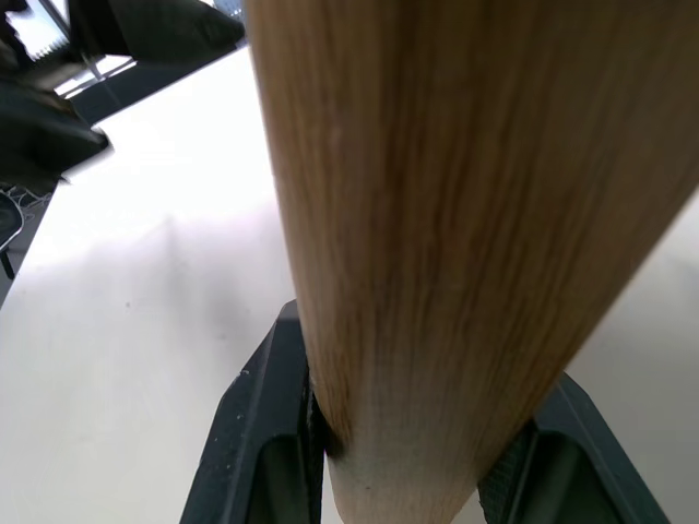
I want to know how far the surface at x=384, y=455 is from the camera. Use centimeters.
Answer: 6.3
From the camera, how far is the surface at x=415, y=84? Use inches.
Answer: 1.3
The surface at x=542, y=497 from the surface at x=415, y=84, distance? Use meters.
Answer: 0.059
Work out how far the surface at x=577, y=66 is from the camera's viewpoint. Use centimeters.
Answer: 3.3
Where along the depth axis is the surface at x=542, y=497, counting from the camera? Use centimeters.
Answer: 6.1
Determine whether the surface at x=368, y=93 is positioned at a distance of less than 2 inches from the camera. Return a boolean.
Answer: true
